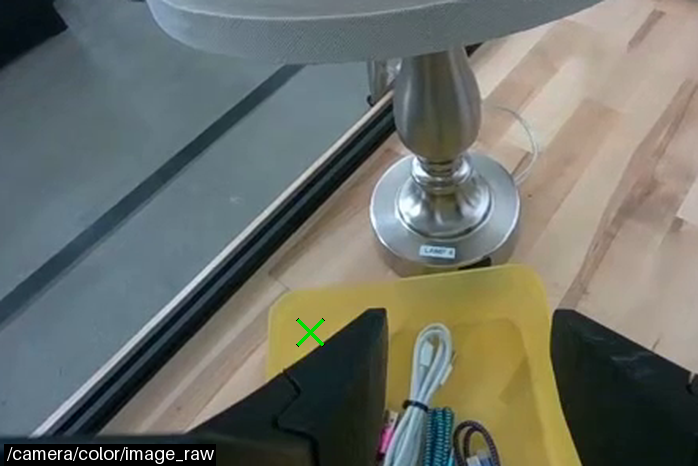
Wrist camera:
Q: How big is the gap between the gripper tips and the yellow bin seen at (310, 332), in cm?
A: 28 centimeters
